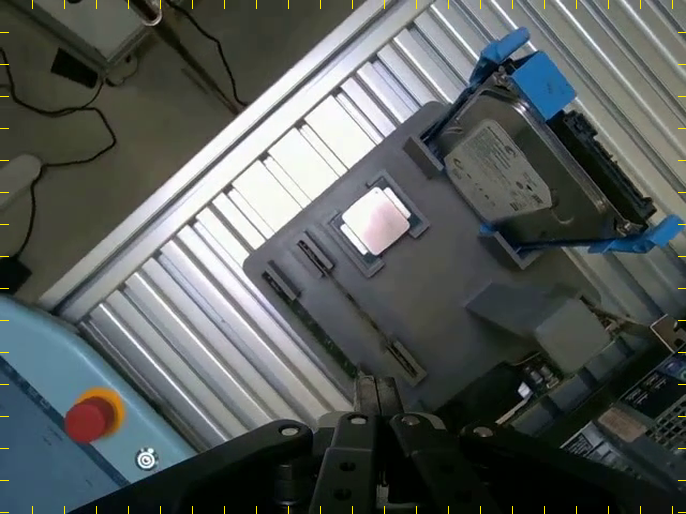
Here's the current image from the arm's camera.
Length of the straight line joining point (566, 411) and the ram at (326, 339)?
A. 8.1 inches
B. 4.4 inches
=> A.
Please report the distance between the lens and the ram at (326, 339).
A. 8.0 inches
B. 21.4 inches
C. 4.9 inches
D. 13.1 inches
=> D.
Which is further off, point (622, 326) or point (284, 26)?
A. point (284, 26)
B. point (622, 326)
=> A.
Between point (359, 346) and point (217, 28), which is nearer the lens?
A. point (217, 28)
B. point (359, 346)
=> B.
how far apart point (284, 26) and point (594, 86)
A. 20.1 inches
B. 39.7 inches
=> B.
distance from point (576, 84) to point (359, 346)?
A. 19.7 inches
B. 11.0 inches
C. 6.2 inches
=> B.
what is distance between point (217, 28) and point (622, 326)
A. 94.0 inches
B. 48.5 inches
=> B.
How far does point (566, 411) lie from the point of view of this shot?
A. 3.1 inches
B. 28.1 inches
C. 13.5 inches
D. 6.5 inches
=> C.
